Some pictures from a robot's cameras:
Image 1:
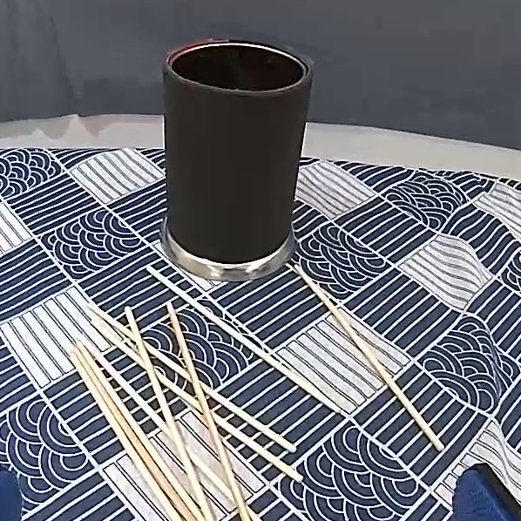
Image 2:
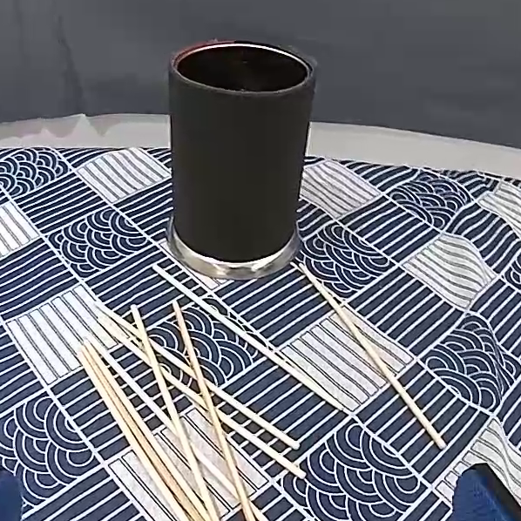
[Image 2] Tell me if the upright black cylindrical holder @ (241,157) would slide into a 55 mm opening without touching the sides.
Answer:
no
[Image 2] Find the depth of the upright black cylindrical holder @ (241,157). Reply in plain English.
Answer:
361 mm.
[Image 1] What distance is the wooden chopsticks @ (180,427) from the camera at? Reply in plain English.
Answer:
Close to 348 mm.
